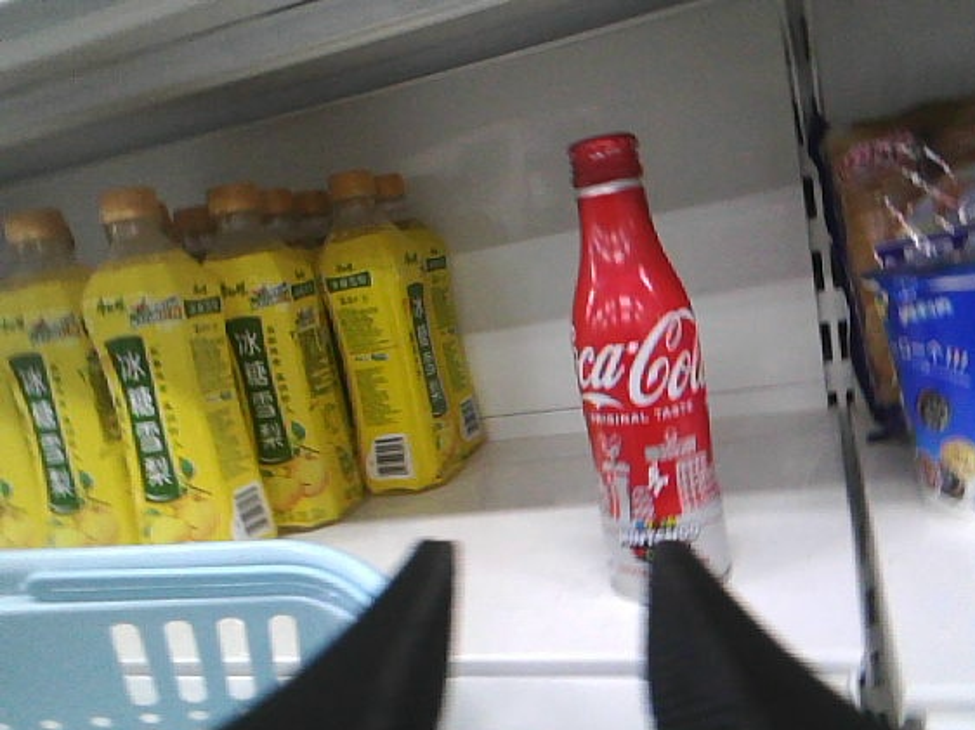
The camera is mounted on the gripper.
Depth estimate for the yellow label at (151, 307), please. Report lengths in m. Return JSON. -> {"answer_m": 0.442}
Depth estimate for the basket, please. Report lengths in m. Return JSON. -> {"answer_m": 0.284}
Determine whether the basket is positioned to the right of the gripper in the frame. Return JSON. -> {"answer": false}
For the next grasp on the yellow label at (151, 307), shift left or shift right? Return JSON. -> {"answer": "left"}
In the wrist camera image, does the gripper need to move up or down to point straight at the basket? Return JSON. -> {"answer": "down"}
